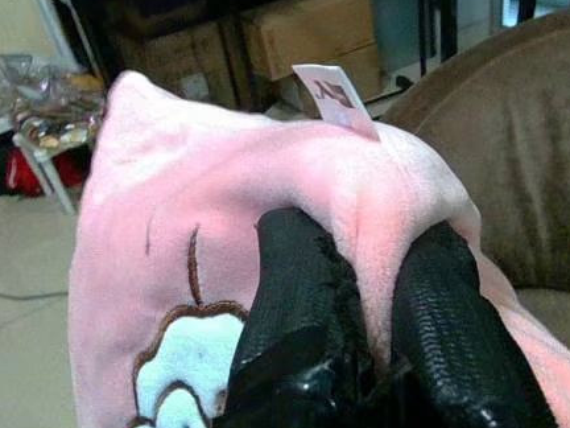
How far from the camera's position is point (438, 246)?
7.6 cm

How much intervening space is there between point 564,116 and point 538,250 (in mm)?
168

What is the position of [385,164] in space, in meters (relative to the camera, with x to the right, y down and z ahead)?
(0.016, -0.008, 0.082)

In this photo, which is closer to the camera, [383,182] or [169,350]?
[383,182]

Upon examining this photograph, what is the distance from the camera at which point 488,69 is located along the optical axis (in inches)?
24.40

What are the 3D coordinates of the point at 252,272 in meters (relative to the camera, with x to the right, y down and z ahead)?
(-0.006, 0.011, 0.106)

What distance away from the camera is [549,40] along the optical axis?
60.4 centimetres

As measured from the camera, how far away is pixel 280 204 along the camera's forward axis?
3.79 inches

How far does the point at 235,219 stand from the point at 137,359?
5.4 cm

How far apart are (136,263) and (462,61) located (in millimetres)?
612

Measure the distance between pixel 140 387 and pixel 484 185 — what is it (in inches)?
22.47

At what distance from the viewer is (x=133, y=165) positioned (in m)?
0.17

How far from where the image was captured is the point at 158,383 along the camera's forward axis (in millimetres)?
132

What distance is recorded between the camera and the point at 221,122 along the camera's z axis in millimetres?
165

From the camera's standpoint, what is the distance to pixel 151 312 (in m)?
0.13

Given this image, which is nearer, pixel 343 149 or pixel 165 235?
pixel 343 149

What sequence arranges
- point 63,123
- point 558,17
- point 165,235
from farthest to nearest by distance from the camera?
point 63,123 > point 558,17 > point 165,235

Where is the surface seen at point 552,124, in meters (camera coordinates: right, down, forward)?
(0.311, -0.103, 0.600)

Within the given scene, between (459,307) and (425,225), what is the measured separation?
0.02m

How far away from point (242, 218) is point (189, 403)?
0.156 feet

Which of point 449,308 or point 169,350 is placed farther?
point 169,350

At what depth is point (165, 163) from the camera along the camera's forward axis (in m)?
0.15

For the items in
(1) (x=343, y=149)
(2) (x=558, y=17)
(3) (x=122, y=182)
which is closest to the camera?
(1) (x=343, y=149)
